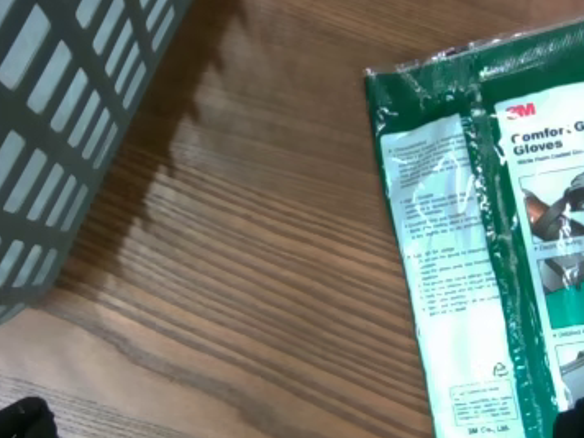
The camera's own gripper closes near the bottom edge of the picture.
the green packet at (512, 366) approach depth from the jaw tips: 0.171 m
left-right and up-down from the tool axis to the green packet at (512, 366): right 0.114 m, then down 0.129 m
